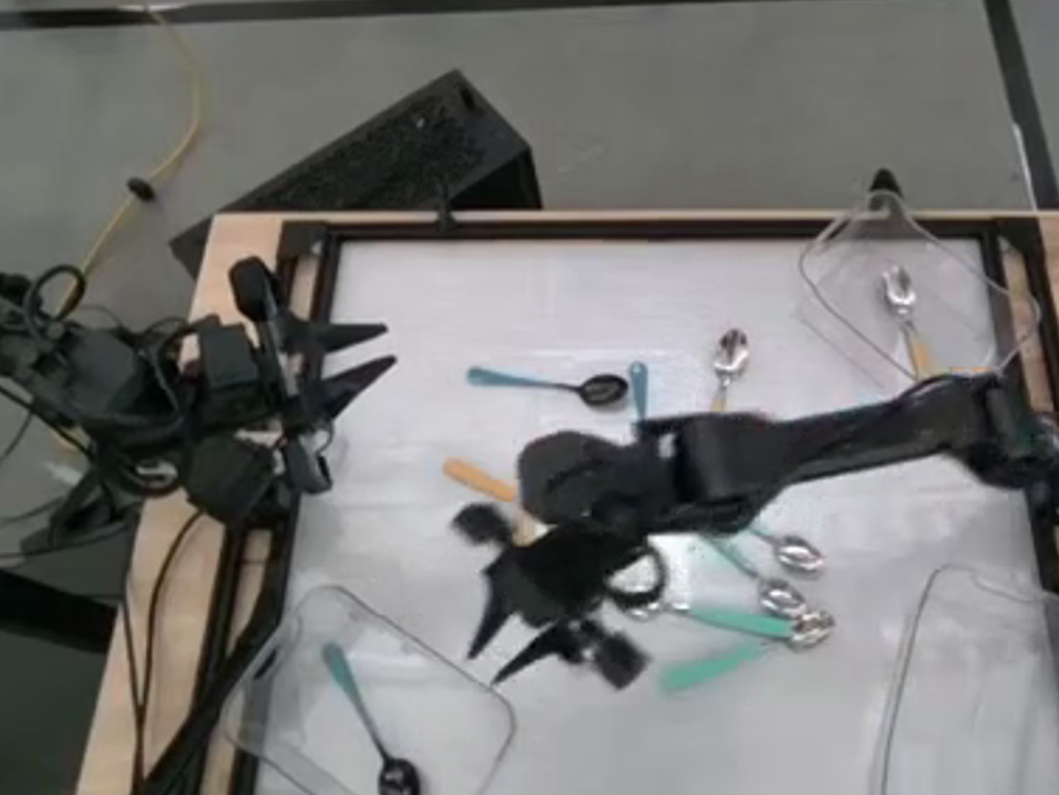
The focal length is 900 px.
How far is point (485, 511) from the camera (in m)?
0.673
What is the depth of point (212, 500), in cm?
89.2
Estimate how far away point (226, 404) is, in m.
0.624
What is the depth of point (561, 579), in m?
0.611
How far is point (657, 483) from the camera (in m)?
0.613
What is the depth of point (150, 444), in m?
0.652
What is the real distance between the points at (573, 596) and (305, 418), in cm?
24.1
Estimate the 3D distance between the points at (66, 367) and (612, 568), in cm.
38.8
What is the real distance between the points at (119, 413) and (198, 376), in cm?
6.7
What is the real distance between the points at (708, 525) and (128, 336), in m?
0.451
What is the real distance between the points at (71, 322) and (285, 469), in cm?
21.7
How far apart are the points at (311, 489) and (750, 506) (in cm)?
31.5
